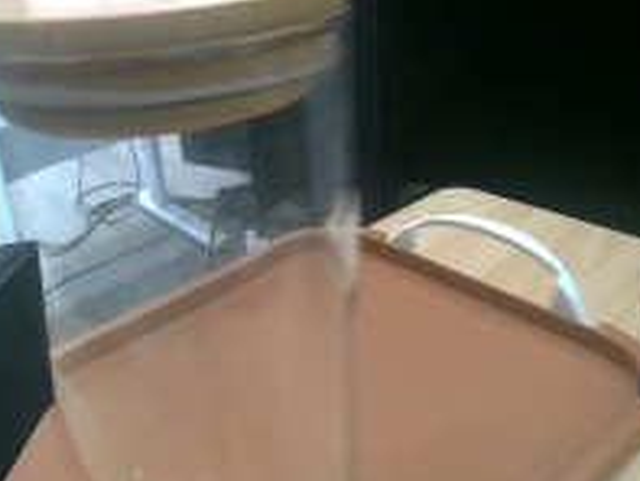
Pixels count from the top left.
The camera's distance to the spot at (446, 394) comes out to 25.4 cm.
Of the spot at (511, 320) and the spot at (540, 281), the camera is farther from the spot at (540, 281).
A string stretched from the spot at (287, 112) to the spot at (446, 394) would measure 17.4 cm.
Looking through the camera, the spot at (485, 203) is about 61.6 cm away.
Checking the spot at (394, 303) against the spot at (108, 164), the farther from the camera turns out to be the spot at (394, 303).
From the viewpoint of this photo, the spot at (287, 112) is 10.4 cm away.
